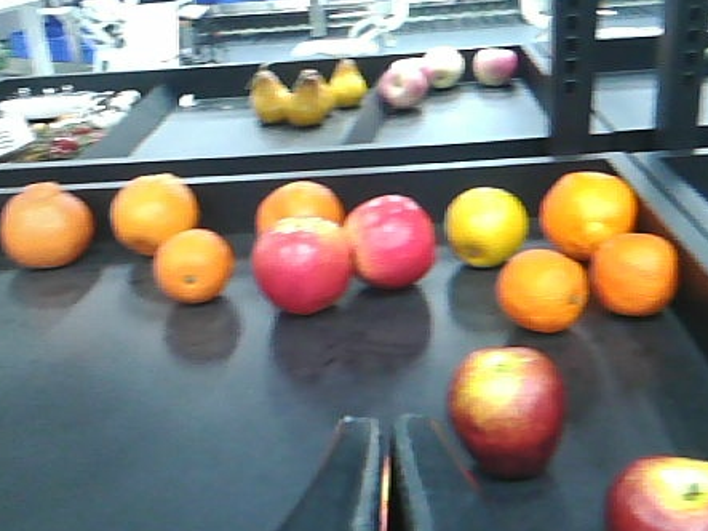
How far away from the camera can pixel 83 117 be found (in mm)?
1539

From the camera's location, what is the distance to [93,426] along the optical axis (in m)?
0.627

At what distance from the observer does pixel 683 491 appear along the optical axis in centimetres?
38.7

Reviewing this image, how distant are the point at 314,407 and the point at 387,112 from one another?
1.008 m

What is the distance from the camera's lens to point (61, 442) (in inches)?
24.09

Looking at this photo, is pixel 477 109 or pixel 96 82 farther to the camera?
pixel 96 82

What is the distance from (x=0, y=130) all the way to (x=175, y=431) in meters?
1.011

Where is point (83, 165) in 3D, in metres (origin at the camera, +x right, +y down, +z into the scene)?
(-0.366, -0.135, 1.093)

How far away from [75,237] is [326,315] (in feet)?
1.140

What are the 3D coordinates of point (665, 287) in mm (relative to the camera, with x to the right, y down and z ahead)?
(271, 19, 684)

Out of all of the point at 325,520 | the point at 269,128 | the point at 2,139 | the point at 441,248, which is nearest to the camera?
the point at 325,520

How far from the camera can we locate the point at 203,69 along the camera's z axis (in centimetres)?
175.8

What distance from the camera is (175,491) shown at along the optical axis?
54.4cm

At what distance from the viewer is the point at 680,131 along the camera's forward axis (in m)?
0.950

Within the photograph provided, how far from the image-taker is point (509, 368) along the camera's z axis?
0.503 metres

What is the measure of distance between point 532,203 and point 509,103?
614 mm

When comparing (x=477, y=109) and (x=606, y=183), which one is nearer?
(x=606, y=183)

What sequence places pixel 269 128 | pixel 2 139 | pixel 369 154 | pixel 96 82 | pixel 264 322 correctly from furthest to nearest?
pixel 96 82
pixel 269 128
pixel 2 139
pixel 369 154
pixel 264 322

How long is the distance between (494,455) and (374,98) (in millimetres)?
1095

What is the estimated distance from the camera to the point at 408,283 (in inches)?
31.35

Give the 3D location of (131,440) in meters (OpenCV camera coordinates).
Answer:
(-0.168, 0.133, 0.604)

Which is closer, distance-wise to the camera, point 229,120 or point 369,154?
point 369,154

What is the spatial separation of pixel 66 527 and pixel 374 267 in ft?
1.196
